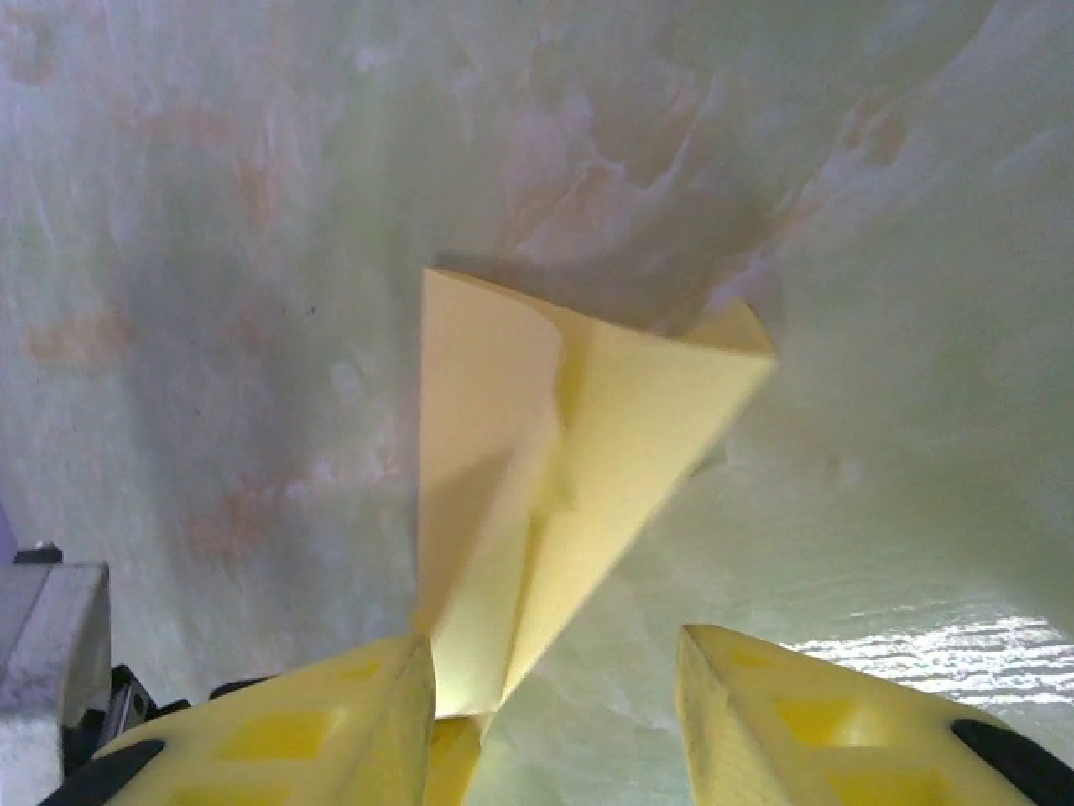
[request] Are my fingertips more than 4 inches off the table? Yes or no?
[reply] No
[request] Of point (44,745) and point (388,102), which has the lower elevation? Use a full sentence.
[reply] The one that's lower is point (388,102).
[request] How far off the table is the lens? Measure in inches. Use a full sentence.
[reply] The camera is 4.3 inches above the table.
